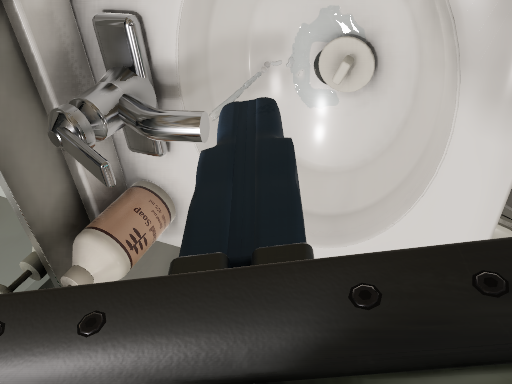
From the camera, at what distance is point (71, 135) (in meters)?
0.324

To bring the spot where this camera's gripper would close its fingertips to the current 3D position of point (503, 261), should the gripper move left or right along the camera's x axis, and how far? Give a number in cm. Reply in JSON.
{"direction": "right", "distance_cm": 3.8}

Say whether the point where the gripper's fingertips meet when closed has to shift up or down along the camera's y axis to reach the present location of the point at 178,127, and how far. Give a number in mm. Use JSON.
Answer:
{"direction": "up", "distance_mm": 31}

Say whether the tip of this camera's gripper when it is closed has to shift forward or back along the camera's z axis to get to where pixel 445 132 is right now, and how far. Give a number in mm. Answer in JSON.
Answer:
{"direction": "forward", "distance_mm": 183}

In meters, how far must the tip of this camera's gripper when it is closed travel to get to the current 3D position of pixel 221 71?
0.309

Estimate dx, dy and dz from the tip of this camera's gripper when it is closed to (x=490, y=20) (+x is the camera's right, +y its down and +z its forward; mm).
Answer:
(155, -91, 117)

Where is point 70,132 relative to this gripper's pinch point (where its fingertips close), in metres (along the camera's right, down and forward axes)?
(-0.149, -0.026, 0.177)

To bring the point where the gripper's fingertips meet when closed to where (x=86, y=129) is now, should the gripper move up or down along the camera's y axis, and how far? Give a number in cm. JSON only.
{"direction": "up", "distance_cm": 3.1}

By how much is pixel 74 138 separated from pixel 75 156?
0.016 metres

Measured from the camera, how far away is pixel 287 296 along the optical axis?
0.063 meters

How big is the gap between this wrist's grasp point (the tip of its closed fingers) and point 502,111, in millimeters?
235

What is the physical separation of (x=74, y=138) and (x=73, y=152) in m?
0.013

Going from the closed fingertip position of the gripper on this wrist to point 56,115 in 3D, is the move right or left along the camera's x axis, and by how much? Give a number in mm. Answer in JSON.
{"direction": "left", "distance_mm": 165}

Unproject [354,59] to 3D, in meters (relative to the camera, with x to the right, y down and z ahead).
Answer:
(0.102, -0.138, 0.425)

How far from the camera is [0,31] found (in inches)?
14.02

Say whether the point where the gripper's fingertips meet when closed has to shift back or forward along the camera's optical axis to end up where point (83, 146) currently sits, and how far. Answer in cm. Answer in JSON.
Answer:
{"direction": "forward", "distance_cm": 15.7}

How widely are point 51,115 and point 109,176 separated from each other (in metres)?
0.097

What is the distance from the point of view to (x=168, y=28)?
1.210 feet

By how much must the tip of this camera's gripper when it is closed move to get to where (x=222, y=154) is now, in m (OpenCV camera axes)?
(-0.009, 0.011, -0.036)

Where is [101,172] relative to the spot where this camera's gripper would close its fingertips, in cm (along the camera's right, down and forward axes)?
(-11.0, 0.8, 14.0)
